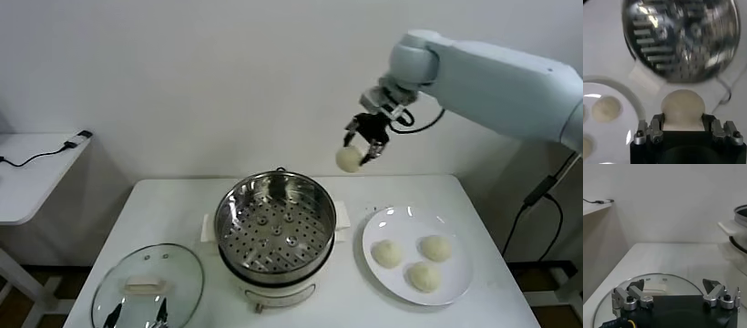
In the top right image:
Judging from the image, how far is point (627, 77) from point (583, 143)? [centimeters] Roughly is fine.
26 cm

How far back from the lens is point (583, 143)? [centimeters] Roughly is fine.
50 cm

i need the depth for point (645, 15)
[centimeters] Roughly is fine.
39 cm

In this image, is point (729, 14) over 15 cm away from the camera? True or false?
true

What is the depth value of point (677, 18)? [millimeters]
403 mm

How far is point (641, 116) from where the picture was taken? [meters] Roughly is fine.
0.54 m

